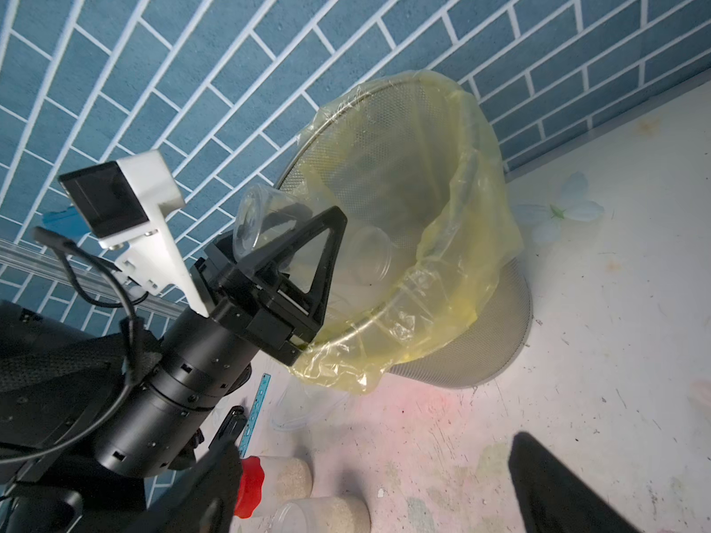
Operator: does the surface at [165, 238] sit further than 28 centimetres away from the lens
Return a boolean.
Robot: false
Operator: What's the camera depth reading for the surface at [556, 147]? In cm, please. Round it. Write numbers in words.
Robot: forty-nine centimetres
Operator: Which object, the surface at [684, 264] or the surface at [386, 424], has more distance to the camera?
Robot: the surface at [386, 424]
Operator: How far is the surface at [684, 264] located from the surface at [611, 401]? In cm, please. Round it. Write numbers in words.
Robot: sixteen centimetres
